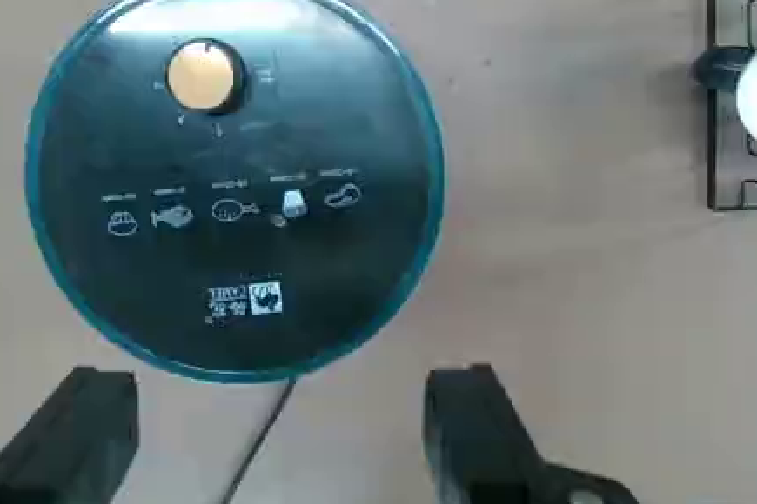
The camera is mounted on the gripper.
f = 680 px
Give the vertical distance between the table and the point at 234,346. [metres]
Around 0.27 m
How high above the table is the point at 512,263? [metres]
Around 0.00 m
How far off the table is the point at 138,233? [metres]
Around 0.27 m
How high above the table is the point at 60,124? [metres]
Around 0.27 m
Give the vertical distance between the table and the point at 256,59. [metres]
Around 0.27 m
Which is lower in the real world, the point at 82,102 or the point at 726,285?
The point at 726,285
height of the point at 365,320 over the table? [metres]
Around 0.26 m
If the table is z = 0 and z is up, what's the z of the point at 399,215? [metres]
Around 0.26 m
